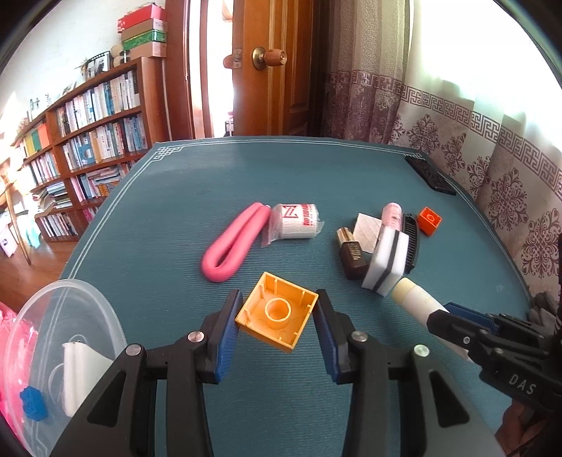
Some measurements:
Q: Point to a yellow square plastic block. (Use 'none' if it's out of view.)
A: (x=278, y=316)
